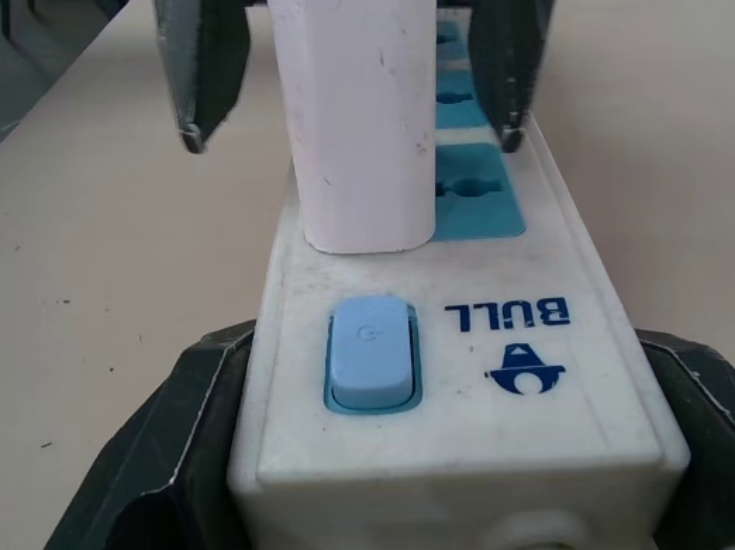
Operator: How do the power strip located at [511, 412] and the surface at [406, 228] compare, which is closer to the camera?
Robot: The power strip located at [511, 412].
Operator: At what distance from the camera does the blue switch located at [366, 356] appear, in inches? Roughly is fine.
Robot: About 3 in.
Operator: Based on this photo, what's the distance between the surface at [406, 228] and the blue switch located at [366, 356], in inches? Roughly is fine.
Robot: About 1 in.
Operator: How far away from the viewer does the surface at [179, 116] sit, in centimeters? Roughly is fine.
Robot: About 10 cm.
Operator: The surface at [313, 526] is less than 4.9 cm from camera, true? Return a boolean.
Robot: False
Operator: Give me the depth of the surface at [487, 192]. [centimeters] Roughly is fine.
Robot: About 11 cm.
